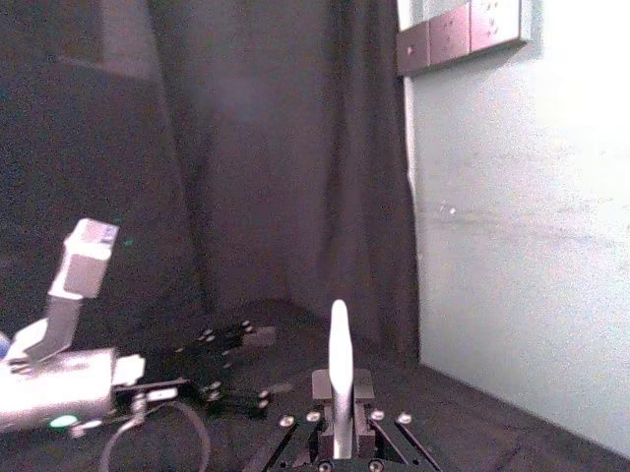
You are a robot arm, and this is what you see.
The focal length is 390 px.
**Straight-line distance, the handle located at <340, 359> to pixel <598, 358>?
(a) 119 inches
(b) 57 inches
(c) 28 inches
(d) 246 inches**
c

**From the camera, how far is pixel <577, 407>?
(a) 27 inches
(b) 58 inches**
a

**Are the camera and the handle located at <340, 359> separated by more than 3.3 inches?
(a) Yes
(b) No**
a

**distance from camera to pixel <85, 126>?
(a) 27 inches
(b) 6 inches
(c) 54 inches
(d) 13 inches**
a

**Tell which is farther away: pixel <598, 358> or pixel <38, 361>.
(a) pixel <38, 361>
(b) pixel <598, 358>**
b

